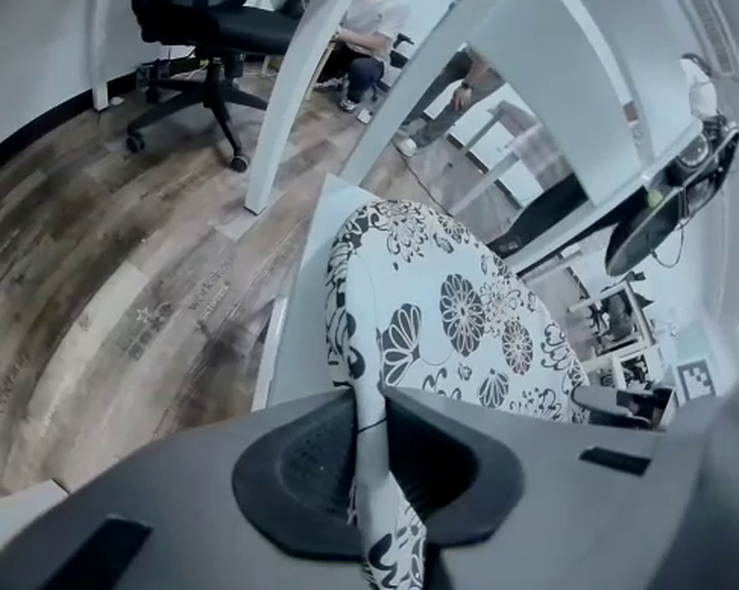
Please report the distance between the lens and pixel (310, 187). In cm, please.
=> around 80.8 centimeters
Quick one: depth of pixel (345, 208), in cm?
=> around 22.1 centimeters
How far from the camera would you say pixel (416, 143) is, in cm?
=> around 138.3 centimeters
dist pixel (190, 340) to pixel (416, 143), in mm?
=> around 1664 millimeters
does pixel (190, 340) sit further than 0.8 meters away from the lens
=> no
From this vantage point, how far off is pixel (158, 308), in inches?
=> around 16.7 inches
